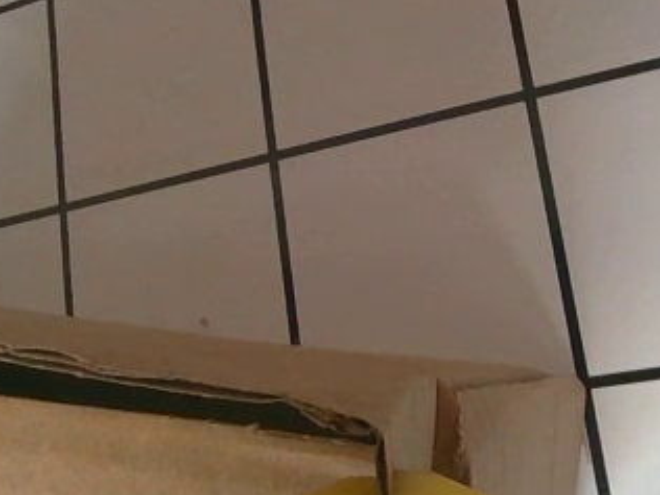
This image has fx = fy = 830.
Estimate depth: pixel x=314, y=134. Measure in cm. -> 31.4 cm.
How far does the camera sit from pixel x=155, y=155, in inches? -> Pixel x=155, y=155 sits about 13.4 in away.
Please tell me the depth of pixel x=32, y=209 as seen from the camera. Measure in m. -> Close to 0.362 m.
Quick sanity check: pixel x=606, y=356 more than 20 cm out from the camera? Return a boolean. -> True
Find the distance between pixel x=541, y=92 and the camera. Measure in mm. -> Its depth is about 283 mm.
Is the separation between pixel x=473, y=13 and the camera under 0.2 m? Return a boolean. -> False
